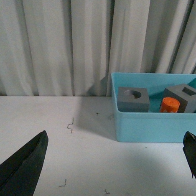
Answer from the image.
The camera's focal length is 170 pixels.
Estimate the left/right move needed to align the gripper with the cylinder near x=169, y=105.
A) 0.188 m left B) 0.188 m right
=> B) 0.188 m right
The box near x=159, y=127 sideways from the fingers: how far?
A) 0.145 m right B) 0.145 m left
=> A) 0.145 m right
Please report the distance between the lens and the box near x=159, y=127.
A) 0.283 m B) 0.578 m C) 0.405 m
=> C) 0.405 m
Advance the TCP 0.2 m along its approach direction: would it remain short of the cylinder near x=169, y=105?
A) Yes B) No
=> A) Yes
